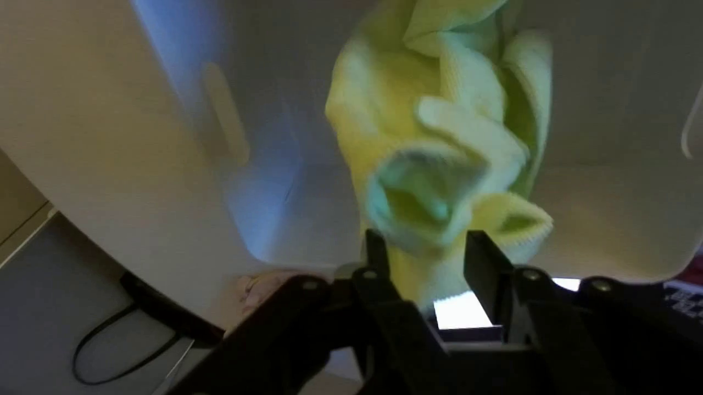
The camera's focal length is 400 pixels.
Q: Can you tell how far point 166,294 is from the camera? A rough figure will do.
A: 84 centimeters
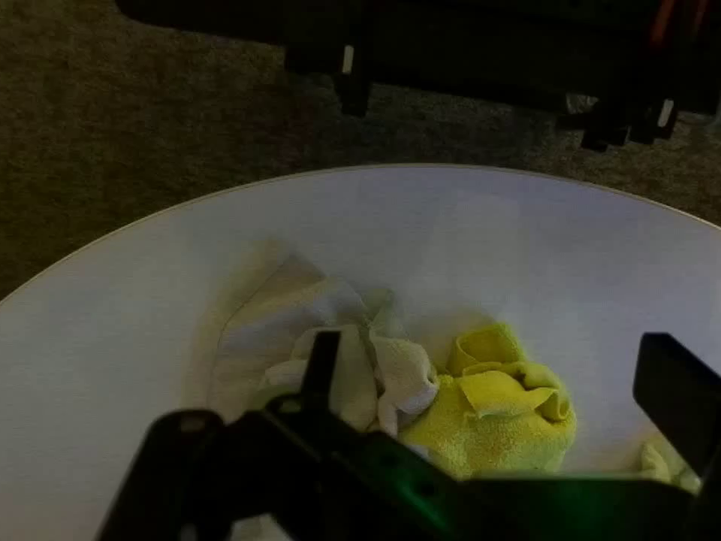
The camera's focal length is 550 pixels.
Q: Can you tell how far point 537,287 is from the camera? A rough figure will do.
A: 50 centimeters
